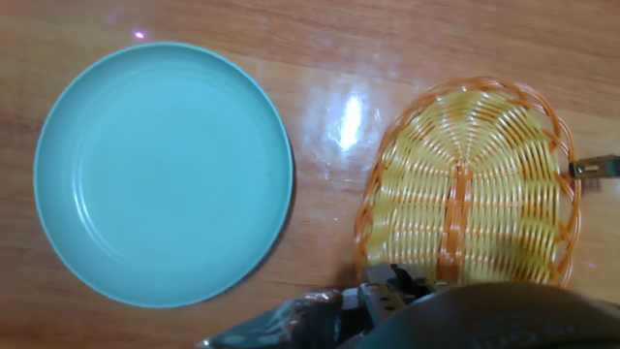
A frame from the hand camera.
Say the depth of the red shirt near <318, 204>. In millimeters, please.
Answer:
not in this picture
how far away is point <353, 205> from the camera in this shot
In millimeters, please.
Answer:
349 millimetres
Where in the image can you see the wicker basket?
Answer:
<473, 183>
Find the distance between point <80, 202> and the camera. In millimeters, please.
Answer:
353 millimetres
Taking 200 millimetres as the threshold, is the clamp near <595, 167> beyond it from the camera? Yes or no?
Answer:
yes
